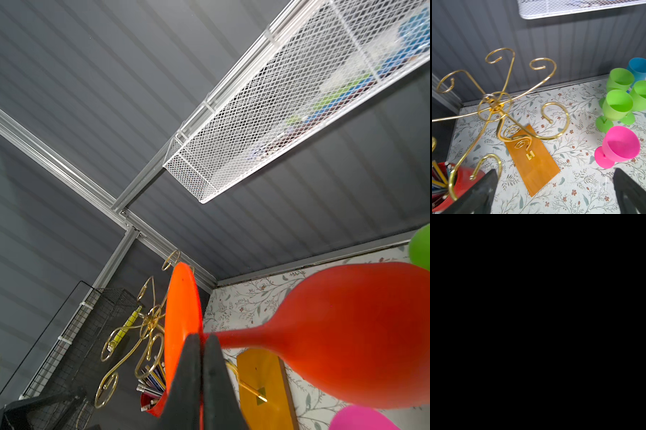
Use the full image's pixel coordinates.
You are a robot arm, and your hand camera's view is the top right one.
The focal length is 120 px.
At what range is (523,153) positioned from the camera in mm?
464

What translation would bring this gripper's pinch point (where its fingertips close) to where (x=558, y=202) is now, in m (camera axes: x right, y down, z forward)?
(0.054, 0.237, 0.289)

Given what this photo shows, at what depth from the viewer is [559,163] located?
1.447 feet

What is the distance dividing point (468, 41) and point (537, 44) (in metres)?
0.244

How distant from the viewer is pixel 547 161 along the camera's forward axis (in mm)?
434

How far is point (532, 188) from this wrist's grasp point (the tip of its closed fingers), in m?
0.366

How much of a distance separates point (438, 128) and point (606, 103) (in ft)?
2.225

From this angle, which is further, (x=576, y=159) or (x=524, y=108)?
(x=524, y=108)

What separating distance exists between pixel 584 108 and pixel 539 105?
21.3cm

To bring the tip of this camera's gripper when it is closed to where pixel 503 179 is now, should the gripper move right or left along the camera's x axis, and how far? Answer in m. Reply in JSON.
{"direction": "left", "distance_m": 0.137}

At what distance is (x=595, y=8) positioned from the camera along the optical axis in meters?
0.289

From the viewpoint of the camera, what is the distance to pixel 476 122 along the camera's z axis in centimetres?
59.5

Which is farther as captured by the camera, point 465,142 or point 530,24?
point 465,142

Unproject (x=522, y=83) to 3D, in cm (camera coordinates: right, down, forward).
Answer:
(-7.9, -11.6, 64.5)

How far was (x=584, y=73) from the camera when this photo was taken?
63.5 cm

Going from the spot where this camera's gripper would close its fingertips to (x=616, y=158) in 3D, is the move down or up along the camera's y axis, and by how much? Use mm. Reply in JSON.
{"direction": "down", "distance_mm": 76}

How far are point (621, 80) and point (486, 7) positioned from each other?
0.518 m

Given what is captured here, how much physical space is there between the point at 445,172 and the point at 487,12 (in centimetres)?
45.5

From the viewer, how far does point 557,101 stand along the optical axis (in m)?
0.587

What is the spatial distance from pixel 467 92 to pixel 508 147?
1.178 feet

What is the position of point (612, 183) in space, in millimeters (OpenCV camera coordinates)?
(251, 242, 376)

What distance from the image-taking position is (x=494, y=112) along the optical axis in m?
0.213

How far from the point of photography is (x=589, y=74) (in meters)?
0.646

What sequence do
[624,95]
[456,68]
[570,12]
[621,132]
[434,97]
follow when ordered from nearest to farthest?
[570,12] < [621,132] < [624,95] < [456,68] < [434,97]

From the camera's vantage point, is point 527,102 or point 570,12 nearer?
point 570,12

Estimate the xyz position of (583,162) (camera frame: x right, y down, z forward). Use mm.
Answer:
(167, 192, 427)

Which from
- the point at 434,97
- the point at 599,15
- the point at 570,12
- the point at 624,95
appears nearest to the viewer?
the point at 570,12
